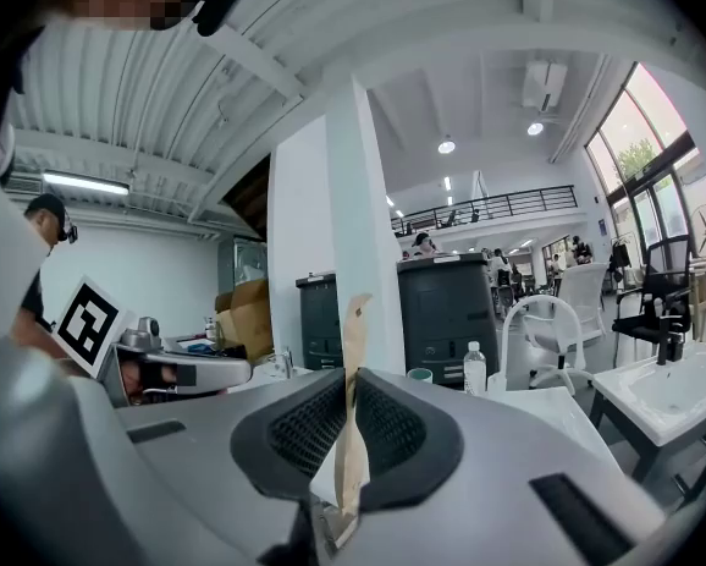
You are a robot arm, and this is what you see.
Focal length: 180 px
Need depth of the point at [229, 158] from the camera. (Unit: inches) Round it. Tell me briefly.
The depth of the point at [229, 158] is 61 inches.

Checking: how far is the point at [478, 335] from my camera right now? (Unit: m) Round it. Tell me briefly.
The z-distance from the camera to the point at [478, 335] is 0.82 metres.

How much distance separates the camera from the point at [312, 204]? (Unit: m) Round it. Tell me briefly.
The distance between the lens and the point at [312, 204] is 1.73 metres.

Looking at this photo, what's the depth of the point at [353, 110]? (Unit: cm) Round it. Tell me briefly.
The point at [353, 110] has a depth from the camera of 77 centimetres.

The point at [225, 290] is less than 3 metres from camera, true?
yes

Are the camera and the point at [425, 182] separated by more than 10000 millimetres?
no

